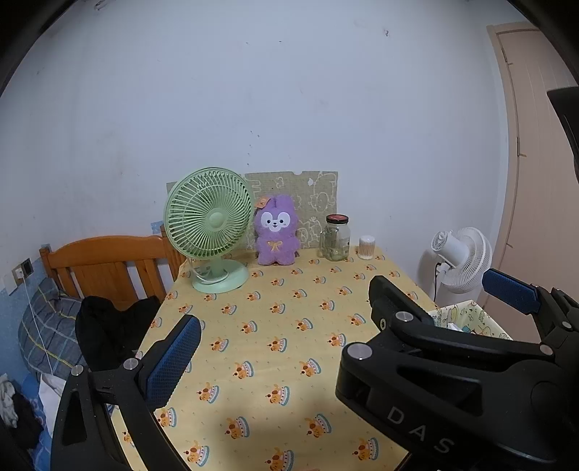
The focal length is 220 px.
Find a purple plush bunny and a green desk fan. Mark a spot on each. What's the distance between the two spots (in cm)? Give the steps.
Purple plush bunny: at (276, 221), depth ≈ 68.7 cm
Green desk fan: at (210, 208), depth ≈ 45.1 cm
Gap in the image plane ≈ 12.8 cm
Depth gap = 68.7 − 45.1 = 23.6 cm
Distance = √(gap in the image plane² + depth gap²) = √(12.8² + 23.6²) = 26.8 cm
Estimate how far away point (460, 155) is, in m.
0.73
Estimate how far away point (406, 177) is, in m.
0.76
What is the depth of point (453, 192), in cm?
80.1
